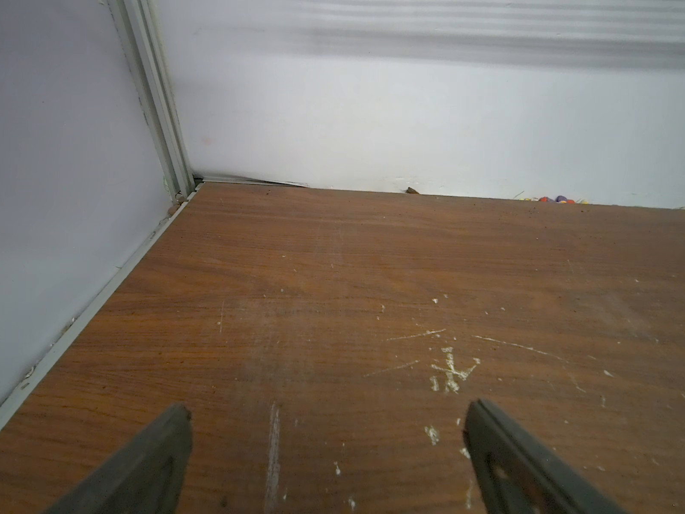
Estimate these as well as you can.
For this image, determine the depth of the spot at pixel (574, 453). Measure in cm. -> 19.4 centimeters
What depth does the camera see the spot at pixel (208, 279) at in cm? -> 28.0 centimeters
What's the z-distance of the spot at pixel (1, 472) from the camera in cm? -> 15.6 centimeters
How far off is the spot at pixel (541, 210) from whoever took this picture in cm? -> 41.8 centimeters
